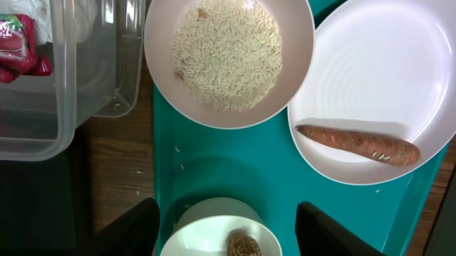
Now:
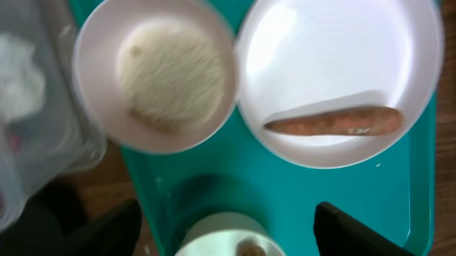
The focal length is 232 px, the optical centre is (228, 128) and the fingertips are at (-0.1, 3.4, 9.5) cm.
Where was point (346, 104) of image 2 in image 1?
[374, 129]
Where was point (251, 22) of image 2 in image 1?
[327, 21]
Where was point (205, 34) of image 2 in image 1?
[275, 20]
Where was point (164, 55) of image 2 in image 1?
[230, 28]
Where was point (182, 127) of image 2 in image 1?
[227, 105]
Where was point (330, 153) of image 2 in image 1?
[345, 170]
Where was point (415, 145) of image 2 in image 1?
[415, 182]
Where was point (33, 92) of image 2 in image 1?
[86, 20]
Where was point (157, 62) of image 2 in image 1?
[220, 32]
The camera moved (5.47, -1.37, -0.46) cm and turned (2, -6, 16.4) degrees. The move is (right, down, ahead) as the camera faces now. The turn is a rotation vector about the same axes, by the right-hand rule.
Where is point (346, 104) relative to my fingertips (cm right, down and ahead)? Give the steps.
Same point in image 1: (374, 129)
Lens distortion: small
Corrected for the turn = (374, 129) rotated by (-2, 6, -16.4) degrees = (405, 89)
Disparity in x = 405 - 346 = 59 px
Pixels from centre = 405 - 228 = 177 px
Depth = (focal length * move right - pixels from centre * move ahead) / disparity = (232 * 5.47 - 177 * (-0.46)) / 59 = (1269.04 - (-81.42)) / 59 = 1350.46 / 59 = 22.9 cm
Right of the camera = (x - centre x) * depth / focal length = (346 - 228) * 22.9 / 232 = 11.6 cm
Down from the camera = (y - centre y) * depth / focal length = (104 - 128) * 22.9 / 232 = -2.4 cm
Offset = (right, down, depth) - fingertips = (11.6, -2.4, 22.9) - (-0.1, 3.4, 9.5) = (11.7, -5.8, 13.4) cm
Would the fingertips close on that exact spot? no
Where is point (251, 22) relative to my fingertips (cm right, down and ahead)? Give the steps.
Same point in image 1: (327, 21)
Lens distortion: small
Corrected for the turn = (327, 21) rotated by (-2, 6, -16.4) degrees = (320, -1)
Disparity in x = 320 - 251 = 69 px
Pixels from centre = 320 - 228 = 92 px
Depth = (focal length * move right - pixels from centre * move ahead) / disparity = (232 * 5.47 - 92 * (-0.46)) / 69 = (1269.04 - (-42.32)) / 69 = 1311.36 / 69 = 19.0 cm
Right of the camera = (x - centre x) * depth / focal length = (251 - 228) * 19.0 / 232 = 1.9 cm
Down from the camera = (y - centre y) * depth / focal length = (22 - 128) * 19.0 / 232 = -8.7 cm
Offset = (right, down, depth) - fingertips = (1.9, -8.7, 19.0) - (-0.1, 3.4, 9.5) = (2.0, -12.1, 9.5) cm
Would the fingertips close on that exact spot? no
